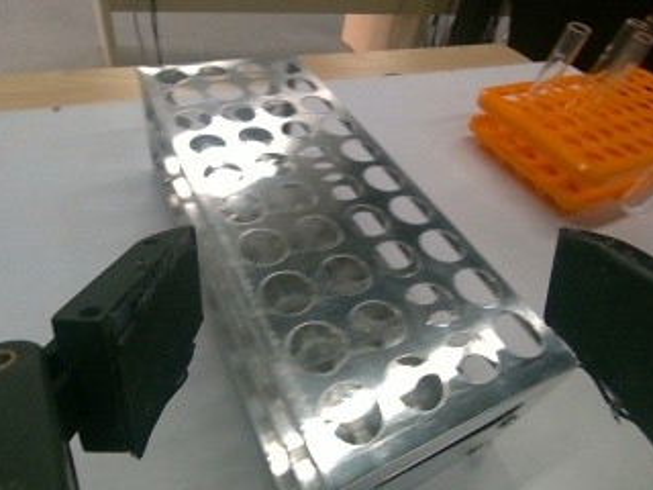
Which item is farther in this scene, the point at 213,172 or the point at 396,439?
the point at 213,172

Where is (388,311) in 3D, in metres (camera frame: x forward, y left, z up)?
(0.157, -0.022, -0.023)

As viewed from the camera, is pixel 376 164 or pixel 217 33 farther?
pixel 217 33

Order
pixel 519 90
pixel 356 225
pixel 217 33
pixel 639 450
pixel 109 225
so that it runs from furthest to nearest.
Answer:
1. pixel 217 33
2. pixel 519 90
3. pixel 109 225
4. pixel 639 450
5. pixel 356 225

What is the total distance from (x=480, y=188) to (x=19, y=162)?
0.329 meters

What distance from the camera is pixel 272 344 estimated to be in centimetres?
14.0

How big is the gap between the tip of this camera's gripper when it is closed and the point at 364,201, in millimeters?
88

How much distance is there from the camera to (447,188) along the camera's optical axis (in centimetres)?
34.3

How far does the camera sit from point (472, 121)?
1.256 feet

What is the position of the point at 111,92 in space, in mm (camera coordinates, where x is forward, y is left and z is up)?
(400, 195, 138)

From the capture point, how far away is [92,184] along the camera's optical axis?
28.5 centimetres

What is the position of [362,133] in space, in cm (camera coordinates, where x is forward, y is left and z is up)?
(23.7, -1.9, 5.9)

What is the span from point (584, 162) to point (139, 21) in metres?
1.497

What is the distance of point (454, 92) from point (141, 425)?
46.7 centimetres

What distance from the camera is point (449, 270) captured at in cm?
17.6

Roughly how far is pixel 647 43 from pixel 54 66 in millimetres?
1962

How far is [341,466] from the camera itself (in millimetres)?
118

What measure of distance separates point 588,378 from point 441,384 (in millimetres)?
148

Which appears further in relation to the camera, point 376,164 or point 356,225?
point 376,164

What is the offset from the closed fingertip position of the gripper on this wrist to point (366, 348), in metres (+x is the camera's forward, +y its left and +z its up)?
(0.033, -0.003, -0.032)

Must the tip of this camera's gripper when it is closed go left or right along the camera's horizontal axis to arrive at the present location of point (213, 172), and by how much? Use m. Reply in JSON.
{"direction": "left", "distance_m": 0.060}

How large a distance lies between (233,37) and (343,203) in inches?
89.42

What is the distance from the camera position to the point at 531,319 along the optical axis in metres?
0.166

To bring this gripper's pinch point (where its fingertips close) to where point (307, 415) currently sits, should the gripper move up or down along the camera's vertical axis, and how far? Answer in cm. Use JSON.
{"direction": "down", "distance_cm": 4.7}

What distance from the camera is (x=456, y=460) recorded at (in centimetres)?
18.8

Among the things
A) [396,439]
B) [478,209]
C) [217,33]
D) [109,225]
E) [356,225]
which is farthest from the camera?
[217,33]

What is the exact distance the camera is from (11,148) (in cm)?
29.8
